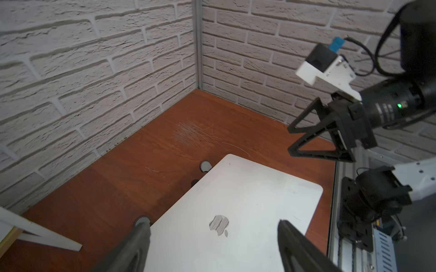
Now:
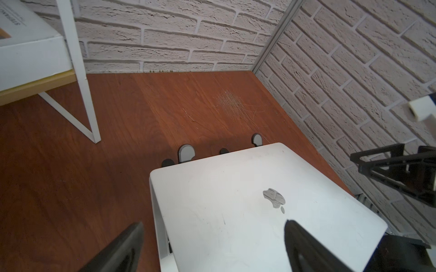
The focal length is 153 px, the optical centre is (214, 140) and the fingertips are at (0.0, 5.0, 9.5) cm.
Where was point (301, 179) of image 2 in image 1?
[245, 187]
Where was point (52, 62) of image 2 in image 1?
out of view
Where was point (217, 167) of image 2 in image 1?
[171, 220]
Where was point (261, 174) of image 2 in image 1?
[207, 205]
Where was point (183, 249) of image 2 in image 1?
out of view
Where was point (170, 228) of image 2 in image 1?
out of view
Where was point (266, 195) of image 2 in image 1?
[212, 226]
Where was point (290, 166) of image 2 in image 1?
[236, 177]
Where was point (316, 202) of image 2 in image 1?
[259, 204]
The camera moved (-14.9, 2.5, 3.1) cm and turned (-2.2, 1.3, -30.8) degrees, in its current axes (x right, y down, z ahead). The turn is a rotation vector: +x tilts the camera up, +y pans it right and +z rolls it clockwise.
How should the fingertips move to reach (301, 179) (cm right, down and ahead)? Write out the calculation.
Same point in image 1: (245, 187)
Lens distortion: small
With the camera's turn undone = (245, 187) rotated by (2.2, -1.3, 30.8) degrees = (215, 189)
Disparity in x = 215 - 301 = -86 px
Pixels from centre = 215 - 214 = 1 px
Depth = (focal length * move right - pixels from centre * move ahead) / disparity = (153 * (-14.9) - 1 * 3.1) / (-86) = (-2279.7 - 3.1) / (-86) = -2282.8 / (-86) = 26.5 cm
Right of the camera ~ 15.1 cm
Down from the camera ~ 6.4 cm
From the fingertips = (right, down, depth) - fingertips = (15.1, 6.4, 26.5) - (0.0, 5.0, 9.5) = (15.1, 1.4, 17.0) cm
Between the fingers? no
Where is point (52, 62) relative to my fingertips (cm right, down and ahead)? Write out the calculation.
Same point in image 1: out of view, so can't triangulate
Estimated depth ~ 17.5 cm
Right of the camera ~ -18.6 cm
Down from the camera ~ -8.4 cm
From the fingertips = (right, down, depth) - fingertips = (-18.6, -8.4, 17.5) - (0.0, 5.0, 9.5) = (-18.6, -13.4, 8.0) cm
Between the fingers? no
